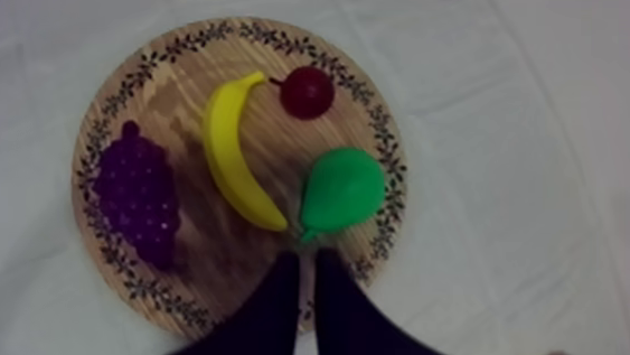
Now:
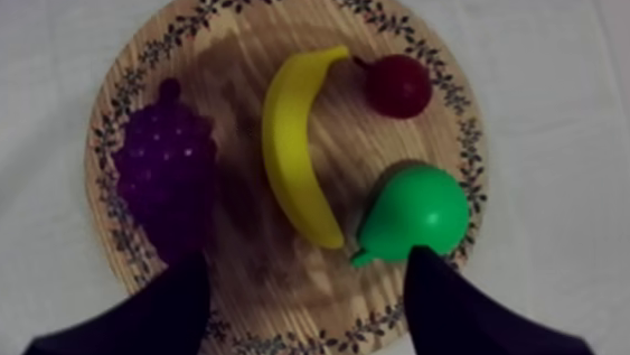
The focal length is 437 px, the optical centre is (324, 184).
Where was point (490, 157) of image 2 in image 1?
[403, 133]
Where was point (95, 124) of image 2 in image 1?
[76, 167]
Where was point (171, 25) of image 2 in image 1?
[123, 81]
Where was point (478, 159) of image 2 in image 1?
[391, 137]
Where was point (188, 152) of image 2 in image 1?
[149, 171]
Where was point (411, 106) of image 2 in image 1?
[320, 106]
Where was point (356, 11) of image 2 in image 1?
[265, 43]
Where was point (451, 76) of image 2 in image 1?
[353, 76]
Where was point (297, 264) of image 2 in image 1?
[255, 252]
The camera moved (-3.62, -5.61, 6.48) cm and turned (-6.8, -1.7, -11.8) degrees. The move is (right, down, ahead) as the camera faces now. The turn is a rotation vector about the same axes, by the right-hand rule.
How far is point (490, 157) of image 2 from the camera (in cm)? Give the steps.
Match in image 1: (403, 133)
Lens distortion: too large to triangulate
Depth ≈ 35.0 cm
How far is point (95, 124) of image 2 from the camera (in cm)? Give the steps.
Match in image 1: (76, 167)
Lens distortion: too large to triangulate
Depth ≈ 27.5 cm
